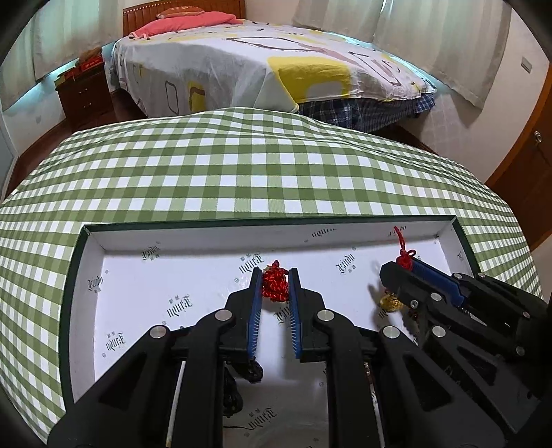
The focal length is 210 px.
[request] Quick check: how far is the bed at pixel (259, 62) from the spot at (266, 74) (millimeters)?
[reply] 30
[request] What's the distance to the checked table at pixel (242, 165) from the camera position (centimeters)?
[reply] 20.4
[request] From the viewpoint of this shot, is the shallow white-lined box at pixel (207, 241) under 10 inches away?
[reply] yes
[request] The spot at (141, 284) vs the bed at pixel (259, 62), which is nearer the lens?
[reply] spot at (141, 284)
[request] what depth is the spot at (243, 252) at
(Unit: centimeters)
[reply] 15.1
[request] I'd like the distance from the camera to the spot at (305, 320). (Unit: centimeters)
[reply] 7.8
